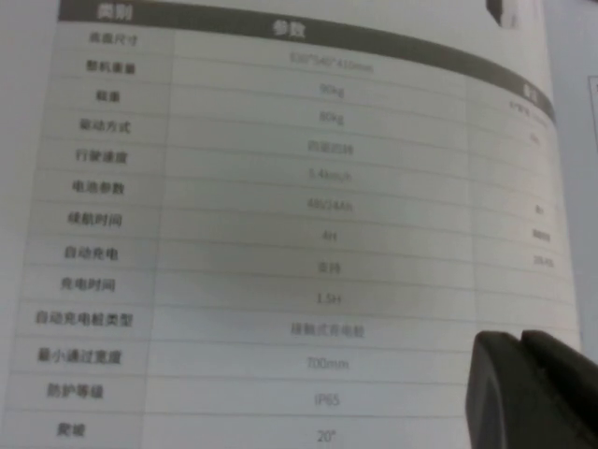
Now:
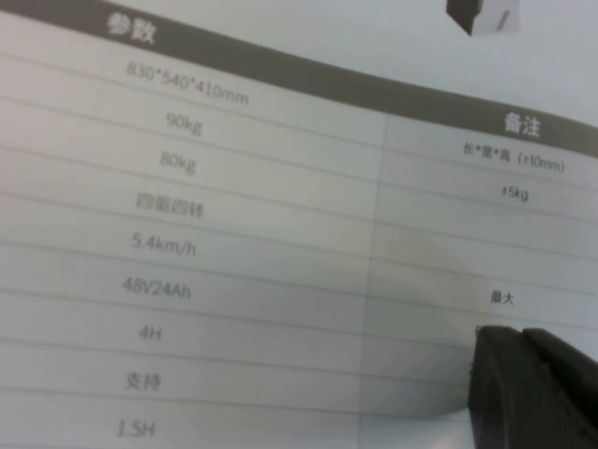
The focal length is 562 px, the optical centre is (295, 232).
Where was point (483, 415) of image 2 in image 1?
on the gripper
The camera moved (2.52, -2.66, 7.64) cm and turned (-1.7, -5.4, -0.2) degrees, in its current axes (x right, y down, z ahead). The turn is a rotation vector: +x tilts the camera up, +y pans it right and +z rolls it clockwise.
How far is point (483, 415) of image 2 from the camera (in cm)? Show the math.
Same point in image 1: it moves with the camera, so can't triangulate
Depth ≈ 10.4 cm
